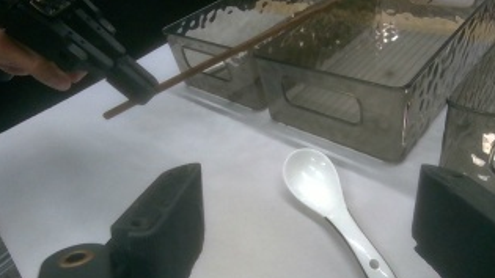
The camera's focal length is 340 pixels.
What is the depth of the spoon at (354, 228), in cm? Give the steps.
Actual size ≈ 12.4 cm
Opposite edges: (292, 155), (395, 276)
Size in the image = √((395 - 292)² + (276 - 155)²) = 159 px
Distance from the camera = focal length × actual size / size in the image = 340 × 12.4 / 159 = 26.5 cm
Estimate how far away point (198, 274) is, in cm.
25.0
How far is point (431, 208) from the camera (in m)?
0.091
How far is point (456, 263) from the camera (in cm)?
8.2
